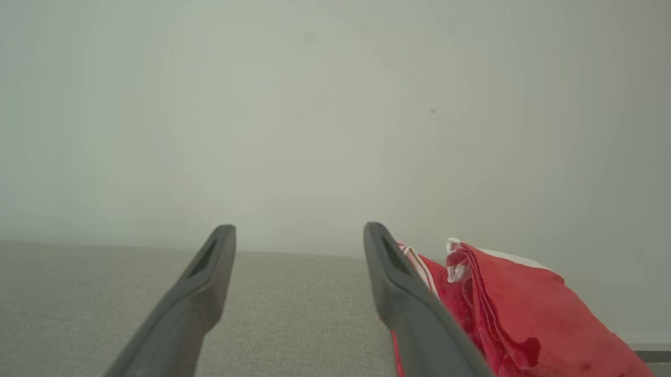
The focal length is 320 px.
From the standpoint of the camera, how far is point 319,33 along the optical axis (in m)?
0.530

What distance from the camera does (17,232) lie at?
0.595 m

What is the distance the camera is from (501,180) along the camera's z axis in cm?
59.4

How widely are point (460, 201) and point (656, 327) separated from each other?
1.763 ft

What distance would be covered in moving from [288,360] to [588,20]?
2.154 feet

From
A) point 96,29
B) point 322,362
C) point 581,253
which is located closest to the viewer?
point 322,362

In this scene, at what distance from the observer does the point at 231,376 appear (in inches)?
9.57

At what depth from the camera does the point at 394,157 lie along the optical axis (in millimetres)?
580

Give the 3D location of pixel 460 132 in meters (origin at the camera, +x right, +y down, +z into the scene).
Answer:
(0.212, -0.093, 0.574)

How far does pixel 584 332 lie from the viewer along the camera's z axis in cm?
27.7

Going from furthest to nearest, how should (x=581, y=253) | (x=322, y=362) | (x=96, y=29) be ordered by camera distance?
1. (x=581, y=253)
2. (x=96, y=29)
3. (x=322, y=362)

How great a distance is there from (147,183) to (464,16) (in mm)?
604

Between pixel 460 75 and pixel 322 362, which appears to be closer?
pixel 322 362

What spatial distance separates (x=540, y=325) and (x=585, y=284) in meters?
0.514

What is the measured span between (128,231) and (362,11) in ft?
1.897

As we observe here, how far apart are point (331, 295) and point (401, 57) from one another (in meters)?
0.392

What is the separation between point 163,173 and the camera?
0.576m

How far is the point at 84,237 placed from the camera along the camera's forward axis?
0.601m

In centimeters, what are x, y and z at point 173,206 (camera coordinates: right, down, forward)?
(-30.8, 3.4, 59.1)

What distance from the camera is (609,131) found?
0.579m

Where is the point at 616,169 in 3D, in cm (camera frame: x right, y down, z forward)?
(49.6, -3.3, 59.4)

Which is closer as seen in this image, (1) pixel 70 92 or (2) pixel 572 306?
(2) pixel 572 306
